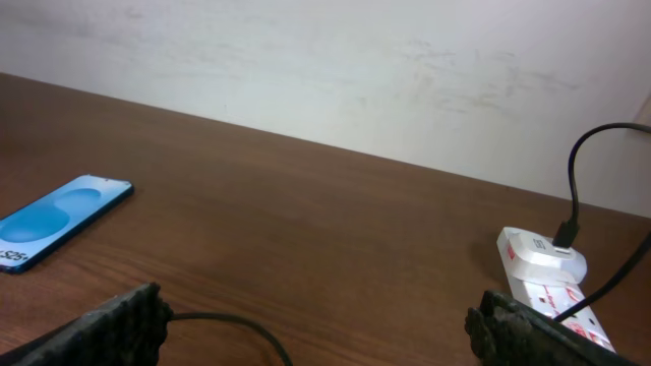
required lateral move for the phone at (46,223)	Left.
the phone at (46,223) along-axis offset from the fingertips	21.5 cm.
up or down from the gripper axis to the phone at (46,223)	Down.
